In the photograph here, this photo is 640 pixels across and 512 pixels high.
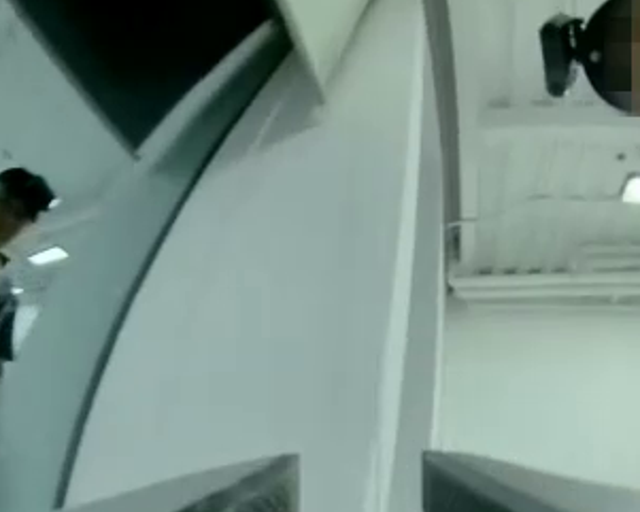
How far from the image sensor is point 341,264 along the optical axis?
31.6cm

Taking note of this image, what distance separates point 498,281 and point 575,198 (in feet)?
2.617

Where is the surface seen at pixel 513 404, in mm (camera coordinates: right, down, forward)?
(1409, 1066, 1919)

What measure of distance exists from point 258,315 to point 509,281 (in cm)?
232.1

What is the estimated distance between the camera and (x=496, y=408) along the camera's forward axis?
1.947m

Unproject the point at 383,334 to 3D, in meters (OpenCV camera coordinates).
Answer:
(0.053, 0.065, 0.257)

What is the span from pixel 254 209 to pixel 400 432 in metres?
0.829

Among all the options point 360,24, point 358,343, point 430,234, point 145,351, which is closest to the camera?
point 358,343

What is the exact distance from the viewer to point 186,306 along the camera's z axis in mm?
359

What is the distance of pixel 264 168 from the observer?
1.555ft

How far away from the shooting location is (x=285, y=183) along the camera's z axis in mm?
430

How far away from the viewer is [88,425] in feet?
1.008

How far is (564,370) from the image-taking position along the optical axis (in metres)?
1.912

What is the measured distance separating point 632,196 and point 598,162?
1.047ft

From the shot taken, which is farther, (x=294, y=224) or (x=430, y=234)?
(x=430, y=234)

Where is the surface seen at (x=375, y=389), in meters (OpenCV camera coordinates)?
(0.042, 0.104, 0.230)

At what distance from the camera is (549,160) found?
161.3cm

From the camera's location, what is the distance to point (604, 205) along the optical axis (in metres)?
1.698

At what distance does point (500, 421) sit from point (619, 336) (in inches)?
48.97

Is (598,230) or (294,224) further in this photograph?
(598,230)

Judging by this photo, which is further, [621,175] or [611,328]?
[611,328]

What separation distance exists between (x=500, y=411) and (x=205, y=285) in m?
2.380

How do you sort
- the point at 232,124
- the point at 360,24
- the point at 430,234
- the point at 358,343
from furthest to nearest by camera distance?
1. the point at 430,234
2. the point at 360,24
3. the point at 232,124
4. the point at 358,343
